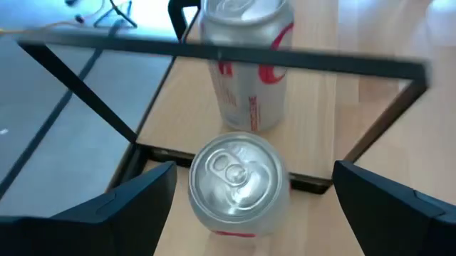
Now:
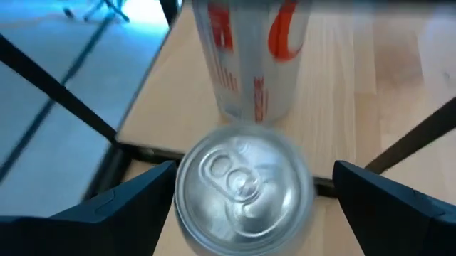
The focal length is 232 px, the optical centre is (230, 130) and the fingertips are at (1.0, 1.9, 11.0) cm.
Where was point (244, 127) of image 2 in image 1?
[238, 135]
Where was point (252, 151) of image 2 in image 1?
[243, 152]
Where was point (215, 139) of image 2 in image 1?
[216, 144]
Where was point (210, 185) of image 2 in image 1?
[214, 176]
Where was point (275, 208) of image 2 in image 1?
[259, 190]
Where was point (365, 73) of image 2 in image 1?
[349, 87]
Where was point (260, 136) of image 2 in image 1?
[250, 142]
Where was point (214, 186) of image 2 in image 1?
[217, 177]
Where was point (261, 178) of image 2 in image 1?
[249, 170]
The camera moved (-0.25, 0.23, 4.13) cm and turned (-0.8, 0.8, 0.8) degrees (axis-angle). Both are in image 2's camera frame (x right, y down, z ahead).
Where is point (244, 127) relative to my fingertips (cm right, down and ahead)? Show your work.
Match in image 1: (238, 135)
Lens distortion: small
Corrected for the turn = (238, 135) rotated by (0.8, -0.8, -0.8) degrees = (235, 132)
Parallax in x = 235 - 244 = -9 px, too small to triangulate
Estimated depth ≈ 10.3 cm
Right of the camera = (x - centre x) × depth / focal length = (244 - 230) × 10.3 / 232 = 0.6 cm
Down from the camera = (y - centre y) × depth / focal length = (127 - 130) × 10.3 / 232 = -0.1 cm
From the fingertips = (right, down, depth) - fingertips = (0.6, -0.1, 10.3) - (1.0, 1.9, 11.0) = (-0.4, -2.0, -0.7) cm
Would closing now pinch that exact spot? no
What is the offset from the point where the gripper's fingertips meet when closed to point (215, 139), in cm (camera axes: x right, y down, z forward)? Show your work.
Match in image 1: (216, 144)
Lens distortion: small
Corrected for the turn = (216, 144) rotated by (0.8, -0.8, -0.8) degrees = (213, 141)
Parallax in x = 213 - 215 = -2 px, too small to triangulate
Estimated depth ≈ 10.2 cm
Right of the camera = (x - centre x) × depth / focal length = (215 - 230) × 10.2 / 232 = -0.7 cm
Down from the camera = (y - centre y) × depth / focal length = (139 - 130) × 10.2 / 232 = 0.4 cm
From the fingertips = (right, down, depth) - fingertips = (-0.7, 0.4, 10.2) - (1.0, 1.9, 11.0) = (-1.7, -1.5, -0.8) cm
Would closing now pinch that exact spot? maybe
